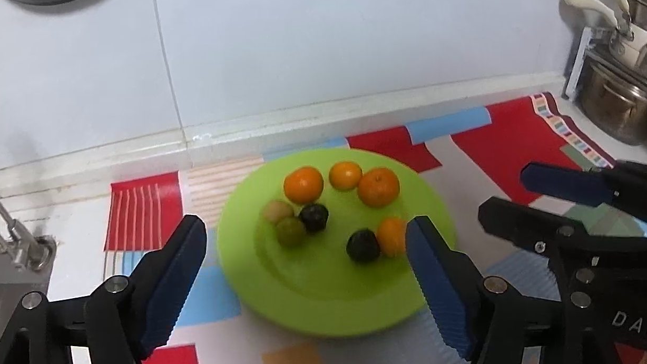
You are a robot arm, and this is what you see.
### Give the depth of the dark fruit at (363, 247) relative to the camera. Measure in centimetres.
25.1 centimetres or so.

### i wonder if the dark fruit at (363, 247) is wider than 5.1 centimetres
No

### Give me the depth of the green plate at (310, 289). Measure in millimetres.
Around 244 millimetres.

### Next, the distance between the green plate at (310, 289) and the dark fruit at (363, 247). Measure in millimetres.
Close to 56 millimetres.

